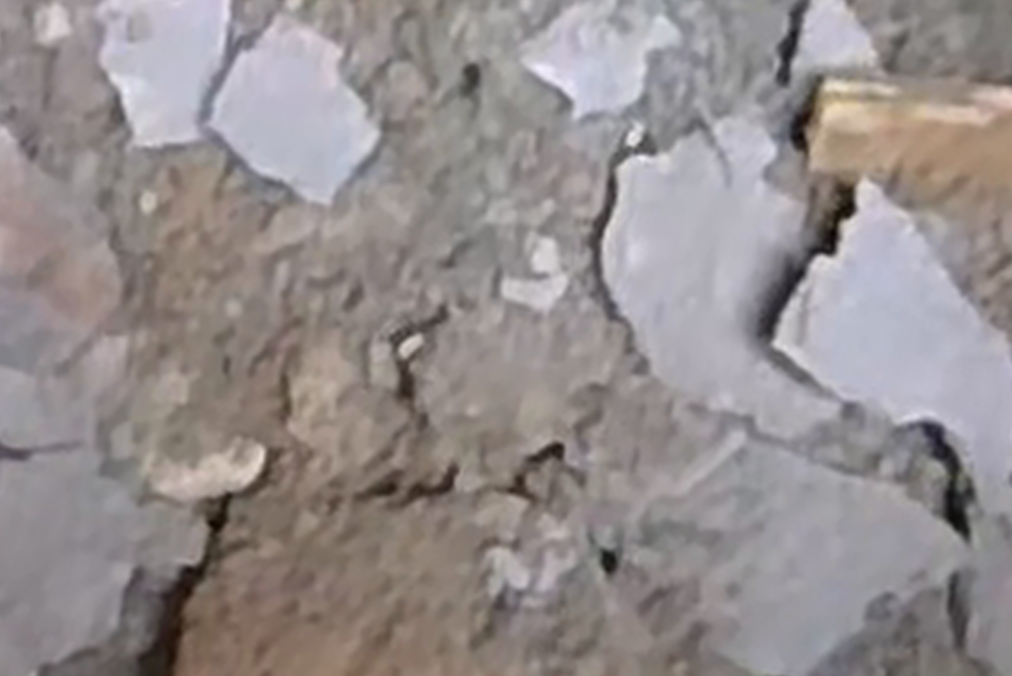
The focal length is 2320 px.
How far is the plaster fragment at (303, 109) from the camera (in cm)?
50.4
